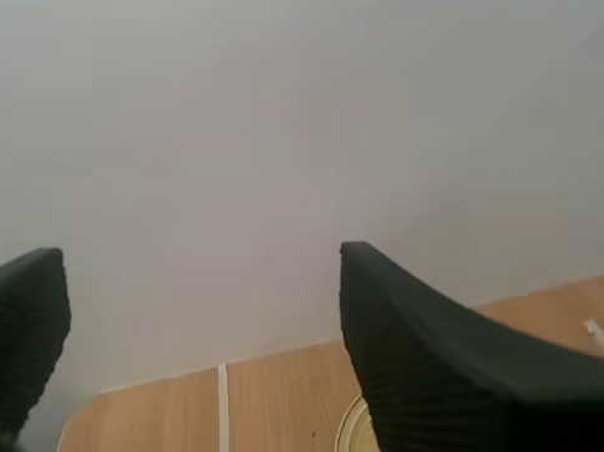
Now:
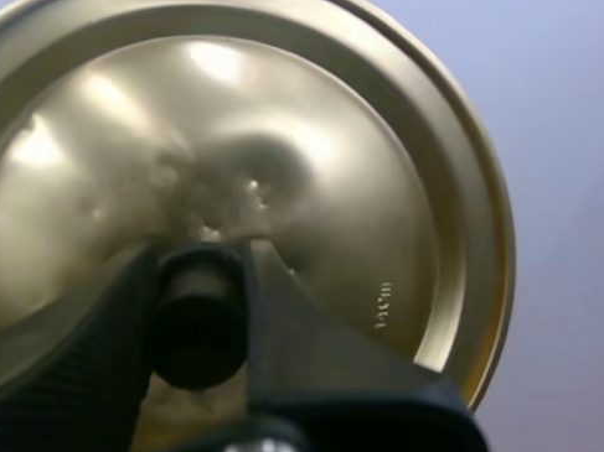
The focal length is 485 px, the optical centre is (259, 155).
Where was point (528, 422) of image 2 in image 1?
[563, 171]
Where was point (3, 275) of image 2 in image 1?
out of view
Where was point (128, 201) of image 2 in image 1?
out of view
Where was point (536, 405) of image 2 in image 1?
[576, 155]
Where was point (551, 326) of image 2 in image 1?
out of view
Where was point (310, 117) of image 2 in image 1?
out of view
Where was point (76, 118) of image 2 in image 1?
out of view
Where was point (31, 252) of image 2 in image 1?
out of view
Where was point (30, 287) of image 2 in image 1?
out of view
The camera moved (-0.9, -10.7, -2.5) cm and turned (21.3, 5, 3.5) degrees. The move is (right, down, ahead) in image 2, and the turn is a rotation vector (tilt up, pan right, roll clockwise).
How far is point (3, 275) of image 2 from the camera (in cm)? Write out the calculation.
Match in image 1: out of view, so can't triangulate
Depth by eye ≈ 14.0 cm
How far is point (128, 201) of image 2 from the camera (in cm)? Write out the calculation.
Match in image 1: out of view, so can't triangulate
Depth by eye ≈ 14.0 cm
